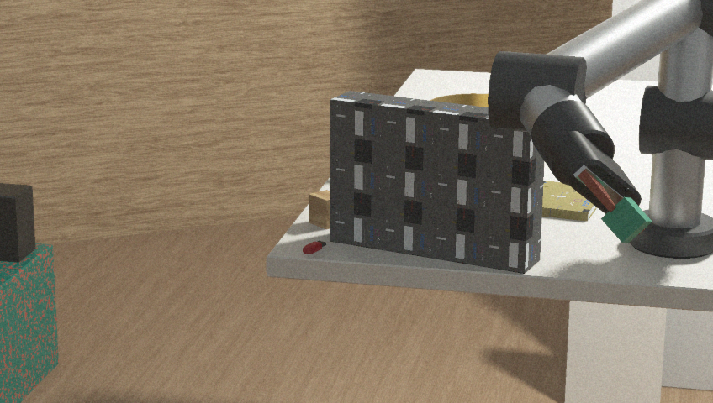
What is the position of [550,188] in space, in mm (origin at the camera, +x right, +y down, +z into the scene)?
(285, -19, 2390)

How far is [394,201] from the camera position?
83.75 inches

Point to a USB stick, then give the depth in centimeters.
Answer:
[314, 247], 213.8 centimeters

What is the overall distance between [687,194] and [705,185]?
0.34 metres

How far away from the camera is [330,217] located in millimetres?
2177

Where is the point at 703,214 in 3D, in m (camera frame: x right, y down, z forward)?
(0.471, 0.018, 2.203)

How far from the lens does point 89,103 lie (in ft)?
15.70

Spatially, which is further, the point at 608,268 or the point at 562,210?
the point at 562,210

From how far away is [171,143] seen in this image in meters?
4.92

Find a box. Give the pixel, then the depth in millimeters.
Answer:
(433, 182), 2095 millimeters

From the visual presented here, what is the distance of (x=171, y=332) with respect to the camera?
4194 millimetres

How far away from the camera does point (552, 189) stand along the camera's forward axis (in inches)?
93.95

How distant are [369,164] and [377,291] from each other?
238.1 centimetres

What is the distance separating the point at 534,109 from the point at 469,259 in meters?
0.34

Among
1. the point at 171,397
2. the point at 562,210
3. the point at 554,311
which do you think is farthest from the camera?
the point at 554,311

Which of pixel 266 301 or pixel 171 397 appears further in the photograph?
pixel 266 301

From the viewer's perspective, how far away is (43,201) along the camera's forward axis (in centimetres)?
481.3

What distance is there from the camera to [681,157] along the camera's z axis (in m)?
2.12

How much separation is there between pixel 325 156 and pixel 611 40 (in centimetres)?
321.2
